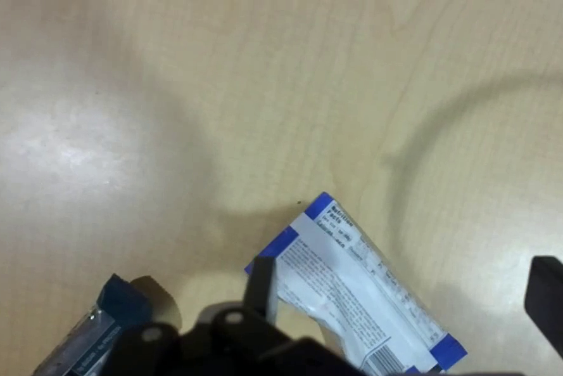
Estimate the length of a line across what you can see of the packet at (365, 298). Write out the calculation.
True span ≈ 5.3 cm
Edges: (330, 330), (393, 274)
Apparent span = √((393 − 330)² + (330 − 274)²) = 84 px
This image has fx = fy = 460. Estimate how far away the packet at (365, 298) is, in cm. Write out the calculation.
Depth = focal length × true span / apparent span = 460 × 5.3 / 84 = 29.0 cm
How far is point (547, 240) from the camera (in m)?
0.303
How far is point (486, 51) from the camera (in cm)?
30.1
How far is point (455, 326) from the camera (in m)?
0.304
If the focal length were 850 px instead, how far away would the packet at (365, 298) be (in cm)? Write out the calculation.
Depth = focal length × true span / apparent span = 850 × 5.3 / 84 = 53.6 cm
